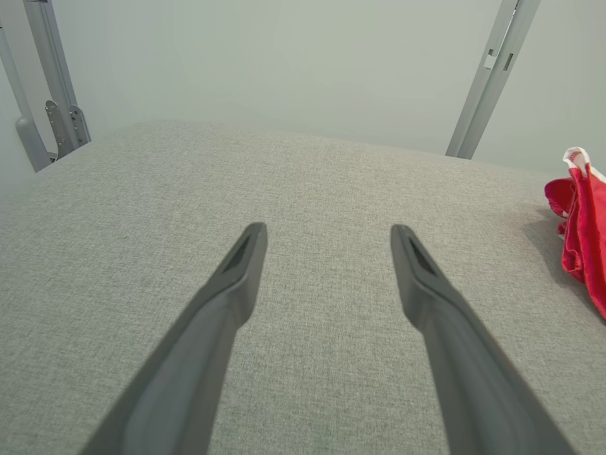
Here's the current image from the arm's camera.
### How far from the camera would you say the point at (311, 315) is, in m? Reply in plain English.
It's about 0.208 m away.

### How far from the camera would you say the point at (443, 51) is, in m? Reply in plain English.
It's about 0.628 m away.

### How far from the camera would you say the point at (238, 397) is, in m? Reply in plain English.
It's about 0.171 m away.

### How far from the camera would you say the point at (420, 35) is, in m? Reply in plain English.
It's about 0.615 m away.

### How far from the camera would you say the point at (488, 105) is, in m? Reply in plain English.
It's about 0.685 m away.

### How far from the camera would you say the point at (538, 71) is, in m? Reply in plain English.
It's about 0.628 m away.

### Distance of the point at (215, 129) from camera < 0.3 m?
No.

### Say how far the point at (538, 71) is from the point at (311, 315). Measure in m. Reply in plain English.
My estimate is 0.776 m.

